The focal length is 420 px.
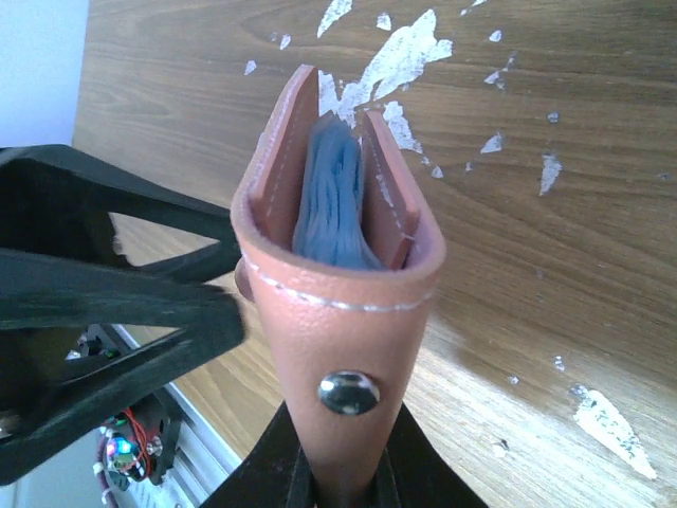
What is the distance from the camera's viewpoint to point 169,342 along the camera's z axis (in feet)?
0.361

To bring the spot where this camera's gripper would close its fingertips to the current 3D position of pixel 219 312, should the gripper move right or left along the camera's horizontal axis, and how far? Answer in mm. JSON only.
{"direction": "left", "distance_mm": 31}

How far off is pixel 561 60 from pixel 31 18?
583 millimetres

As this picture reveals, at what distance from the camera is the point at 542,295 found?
14.7 centimetres

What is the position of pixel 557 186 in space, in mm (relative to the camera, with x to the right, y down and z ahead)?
(76, -24, 144)

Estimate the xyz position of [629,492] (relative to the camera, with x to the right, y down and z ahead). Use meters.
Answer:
(0.091, 0.075, 0.129)

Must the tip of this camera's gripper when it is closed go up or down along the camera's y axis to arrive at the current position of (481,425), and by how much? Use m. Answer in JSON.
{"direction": "down", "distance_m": 0.034}

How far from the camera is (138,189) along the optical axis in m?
0.138

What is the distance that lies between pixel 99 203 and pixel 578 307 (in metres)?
0.166

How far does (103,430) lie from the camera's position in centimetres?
39.0

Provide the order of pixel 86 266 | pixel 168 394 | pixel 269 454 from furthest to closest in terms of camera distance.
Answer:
pixel 168 394
pixel 86 266
pixel 269 454

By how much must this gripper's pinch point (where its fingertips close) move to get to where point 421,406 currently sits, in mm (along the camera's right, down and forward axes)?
(35, 32, 83)

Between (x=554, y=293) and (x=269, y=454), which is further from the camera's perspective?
(x=554, y=293)

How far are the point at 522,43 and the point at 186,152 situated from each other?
0.247m

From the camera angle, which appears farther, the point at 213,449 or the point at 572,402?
the point at 213,449

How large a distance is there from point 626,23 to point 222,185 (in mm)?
230

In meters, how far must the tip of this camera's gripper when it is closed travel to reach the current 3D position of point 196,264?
0.083

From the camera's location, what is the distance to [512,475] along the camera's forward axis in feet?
0.501

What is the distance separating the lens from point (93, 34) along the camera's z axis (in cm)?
45.8

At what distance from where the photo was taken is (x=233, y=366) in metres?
0.271

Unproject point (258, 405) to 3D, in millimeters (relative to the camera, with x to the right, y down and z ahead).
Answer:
(-50, 92, 253)

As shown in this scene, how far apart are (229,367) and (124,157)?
9.77 inches

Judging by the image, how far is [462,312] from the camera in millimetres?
167

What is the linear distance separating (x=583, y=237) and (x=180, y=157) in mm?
285

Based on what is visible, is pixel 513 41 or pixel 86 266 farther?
pixel 513 41

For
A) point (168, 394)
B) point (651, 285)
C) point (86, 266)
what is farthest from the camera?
point (168, 394)

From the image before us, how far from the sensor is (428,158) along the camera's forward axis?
178mm
